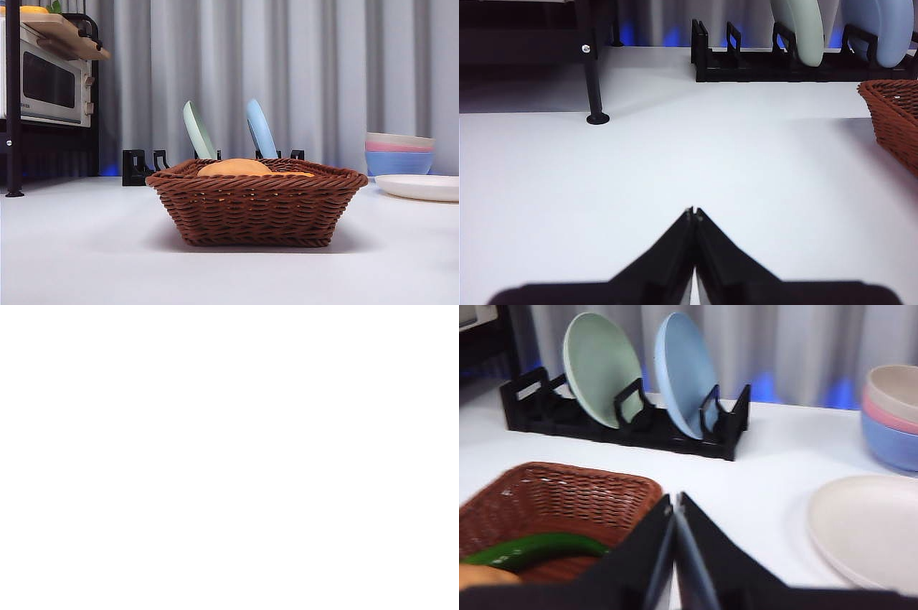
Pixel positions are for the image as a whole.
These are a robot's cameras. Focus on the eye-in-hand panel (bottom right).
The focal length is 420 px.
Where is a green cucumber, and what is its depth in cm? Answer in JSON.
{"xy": [533, 548], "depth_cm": 41.1}
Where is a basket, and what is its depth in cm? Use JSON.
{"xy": [547, 494], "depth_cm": 50.2}
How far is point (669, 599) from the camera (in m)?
0.12
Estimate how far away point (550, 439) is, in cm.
70.8
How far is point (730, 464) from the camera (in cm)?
62.5
